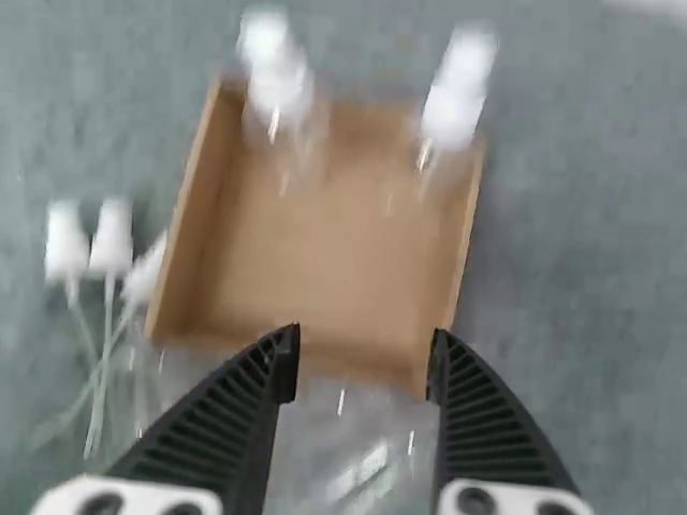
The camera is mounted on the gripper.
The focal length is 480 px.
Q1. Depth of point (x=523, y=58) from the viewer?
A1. Approximately 36 cm

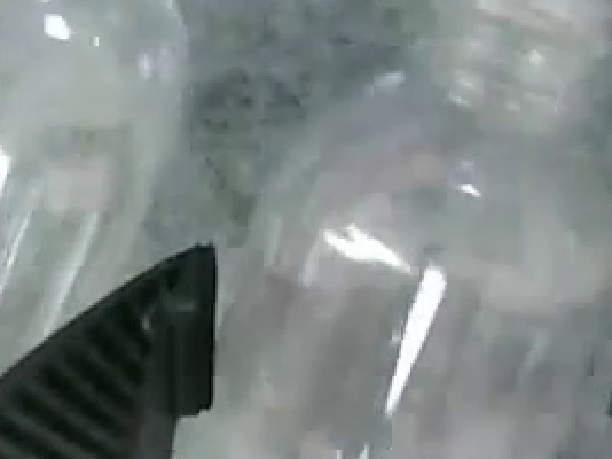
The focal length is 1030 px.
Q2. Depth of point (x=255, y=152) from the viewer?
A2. Approximately 13 cm

